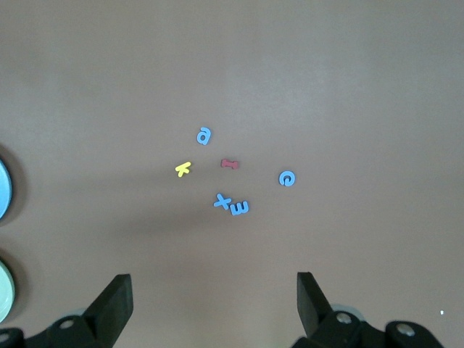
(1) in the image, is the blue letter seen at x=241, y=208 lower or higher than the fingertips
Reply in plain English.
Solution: In the image, the blue letter seen at x=241, y=208 appears higher than the fingertips.
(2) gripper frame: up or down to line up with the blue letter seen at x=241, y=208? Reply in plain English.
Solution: The gripper should go down.
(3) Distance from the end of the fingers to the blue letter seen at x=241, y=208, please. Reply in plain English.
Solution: 42.9 cm in a straight line.
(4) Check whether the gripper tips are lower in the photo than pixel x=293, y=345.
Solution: No.
